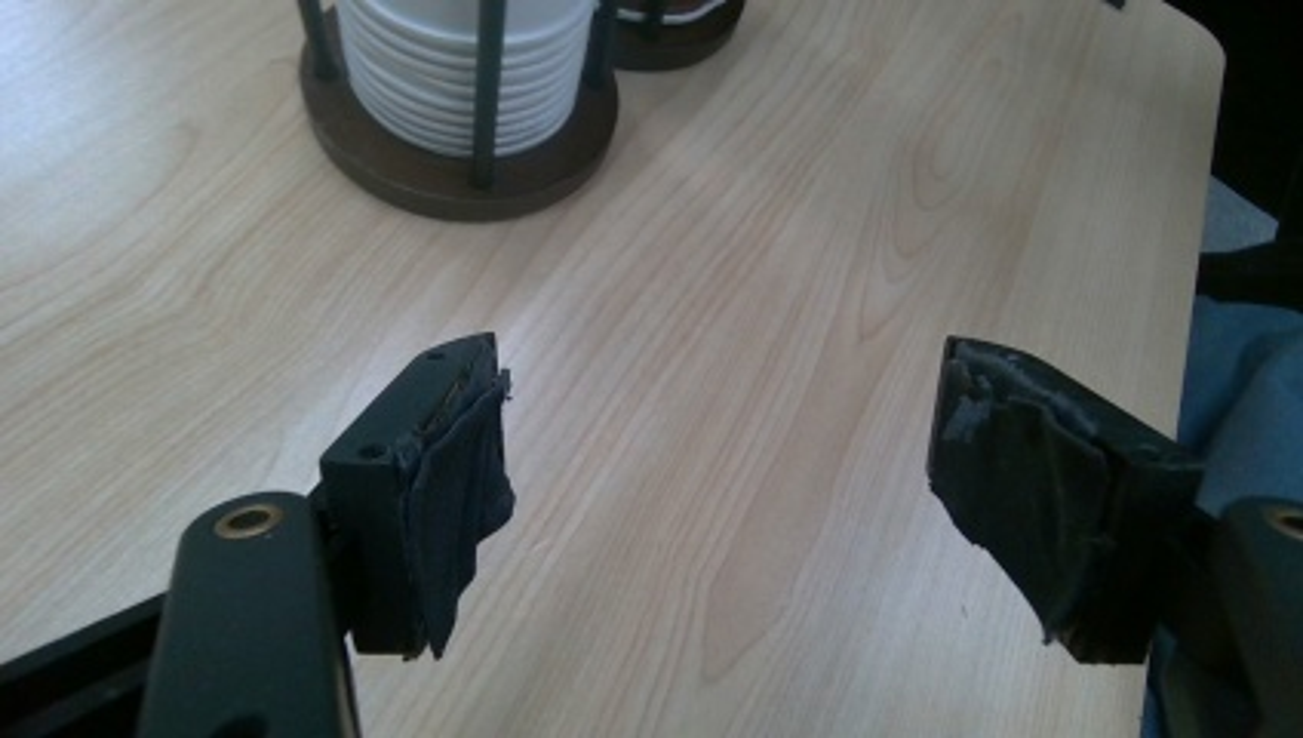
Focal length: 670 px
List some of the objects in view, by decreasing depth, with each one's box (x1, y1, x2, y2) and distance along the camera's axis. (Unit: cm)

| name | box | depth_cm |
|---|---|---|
| round dark plate rack | [612, 0, 747, 71] | 26.3 |
| round dark plate rack | [298, 0, 618, 221] | 21.2 |
| white plate stack | [338, 0, 593, 157] | 18.5 |

